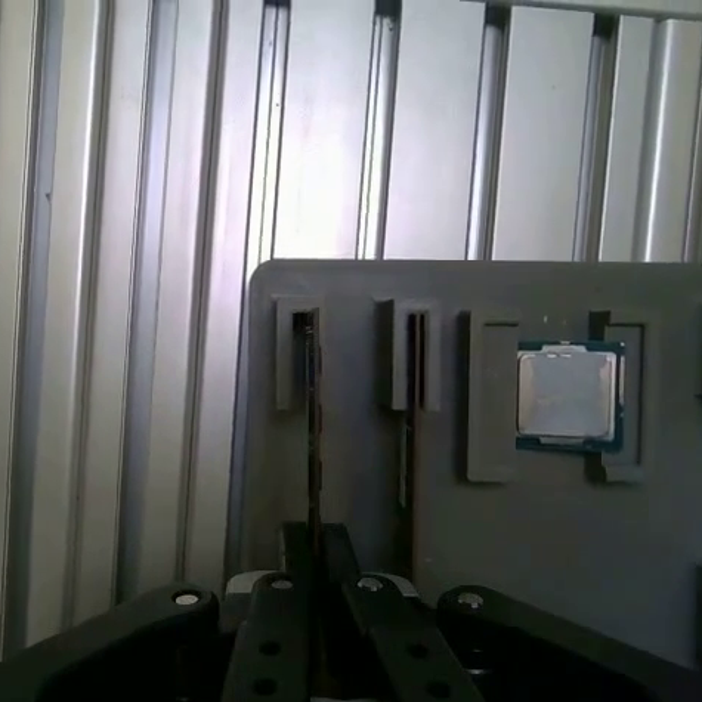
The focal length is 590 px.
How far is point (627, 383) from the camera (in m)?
0.193
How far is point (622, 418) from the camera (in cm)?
19.2
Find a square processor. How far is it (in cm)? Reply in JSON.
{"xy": [571, 383], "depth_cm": 19.3}
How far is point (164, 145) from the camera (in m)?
0.202
